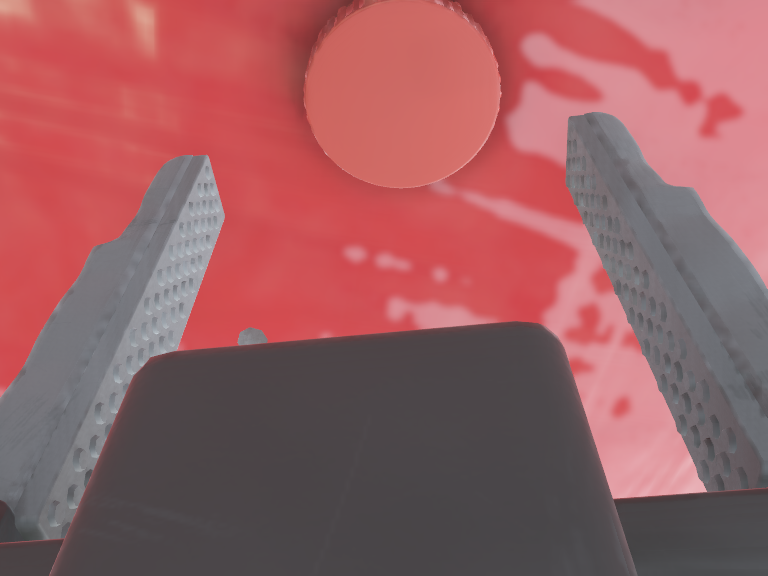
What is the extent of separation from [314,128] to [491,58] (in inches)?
2.18

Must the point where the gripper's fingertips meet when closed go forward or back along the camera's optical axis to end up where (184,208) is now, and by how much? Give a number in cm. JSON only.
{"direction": "back", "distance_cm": 2.2}

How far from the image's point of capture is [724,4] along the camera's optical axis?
0.686 ft

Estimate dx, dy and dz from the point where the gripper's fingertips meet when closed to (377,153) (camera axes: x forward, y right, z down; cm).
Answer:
(5.3, -0.3, -1.3)

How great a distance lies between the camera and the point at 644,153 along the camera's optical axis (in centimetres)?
23.6

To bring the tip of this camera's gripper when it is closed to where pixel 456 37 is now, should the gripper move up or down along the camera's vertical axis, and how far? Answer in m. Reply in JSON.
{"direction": "up", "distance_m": 0.042}

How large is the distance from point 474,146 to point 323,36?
55 mm

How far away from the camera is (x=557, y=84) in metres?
0.222

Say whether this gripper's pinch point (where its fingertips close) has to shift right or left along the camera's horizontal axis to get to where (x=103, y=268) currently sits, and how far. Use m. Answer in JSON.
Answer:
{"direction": "left", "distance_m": 0.050}

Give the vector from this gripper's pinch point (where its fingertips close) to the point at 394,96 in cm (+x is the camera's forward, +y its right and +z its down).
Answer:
(4.3, 0.2, -2.8)

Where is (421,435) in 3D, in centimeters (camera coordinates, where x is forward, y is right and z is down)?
(4.3, 0.2, 0.9)

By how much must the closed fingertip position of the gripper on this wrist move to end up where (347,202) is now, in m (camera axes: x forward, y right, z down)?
(0.079, -0.014, -0.001)

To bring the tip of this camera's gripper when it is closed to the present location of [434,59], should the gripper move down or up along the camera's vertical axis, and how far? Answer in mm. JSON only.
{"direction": "up", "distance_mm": 37}

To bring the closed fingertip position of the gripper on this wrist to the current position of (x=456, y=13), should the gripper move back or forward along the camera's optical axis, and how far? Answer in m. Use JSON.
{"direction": "forward", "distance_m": 0.030}

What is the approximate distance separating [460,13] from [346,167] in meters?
0.056

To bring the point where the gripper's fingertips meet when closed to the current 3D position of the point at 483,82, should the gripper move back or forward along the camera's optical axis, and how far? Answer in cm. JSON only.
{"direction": "forward", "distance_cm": 4.1}

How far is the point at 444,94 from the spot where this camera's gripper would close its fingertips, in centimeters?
5.4

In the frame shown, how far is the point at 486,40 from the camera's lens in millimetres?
209

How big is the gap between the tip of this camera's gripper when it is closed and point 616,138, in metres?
0.051

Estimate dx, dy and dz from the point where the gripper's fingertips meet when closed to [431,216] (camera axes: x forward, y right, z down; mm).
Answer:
(83, 15, 3)
